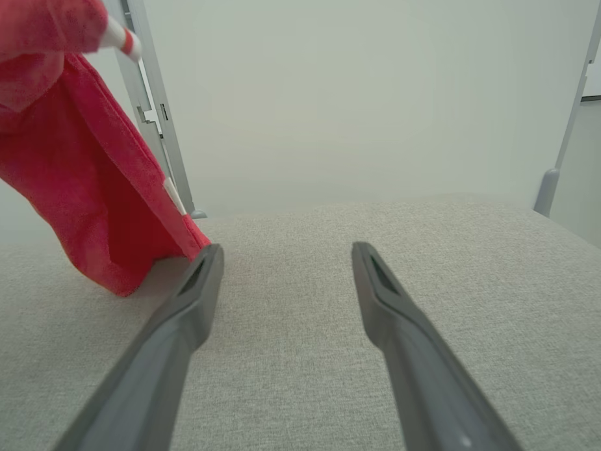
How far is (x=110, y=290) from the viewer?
29.4 centimetres

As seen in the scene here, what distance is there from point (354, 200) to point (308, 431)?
68.4 centimetres

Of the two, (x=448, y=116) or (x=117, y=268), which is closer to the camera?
(x=117, y=268)

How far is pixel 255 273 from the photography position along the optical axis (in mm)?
329

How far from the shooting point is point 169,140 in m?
0.716

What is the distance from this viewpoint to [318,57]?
0.675 metres

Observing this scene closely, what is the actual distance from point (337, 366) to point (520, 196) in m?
0.878

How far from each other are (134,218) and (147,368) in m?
0.266

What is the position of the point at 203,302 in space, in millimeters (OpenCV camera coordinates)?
(-26, 20, 83)

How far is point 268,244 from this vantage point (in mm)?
381

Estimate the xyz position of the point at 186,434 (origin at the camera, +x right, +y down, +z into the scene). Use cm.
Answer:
(-7.1, 13.2, 19.4)

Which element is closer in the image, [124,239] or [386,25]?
[124,239]

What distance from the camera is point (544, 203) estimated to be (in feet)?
2.946

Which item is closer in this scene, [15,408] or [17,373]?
[15,408]

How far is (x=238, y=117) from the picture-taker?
71.2 centimetres

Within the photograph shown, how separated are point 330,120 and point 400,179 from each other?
0.782 feet

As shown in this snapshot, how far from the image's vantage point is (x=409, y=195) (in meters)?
0.853

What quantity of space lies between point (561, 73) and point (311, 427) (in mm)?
926

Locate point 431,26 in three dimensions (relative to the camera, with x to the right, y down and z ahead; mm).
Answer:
(269, -408, 672)

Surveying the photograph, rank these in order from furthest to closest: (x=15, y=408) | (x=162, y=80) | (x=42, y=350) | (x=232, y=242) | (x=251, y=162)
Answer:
(x=251, y=162) → (x=162, y=80) → (x=232, y=242) → (x=42, y=350) → (x=15, y=408)

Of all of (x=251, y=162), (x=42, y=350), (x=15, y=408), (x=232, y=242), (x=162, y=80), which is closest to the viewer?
(x=15, y=408)

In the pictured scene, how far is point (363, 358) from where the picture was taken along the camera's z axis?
0.238 m

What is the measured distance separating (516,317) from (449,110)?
2.031 feet
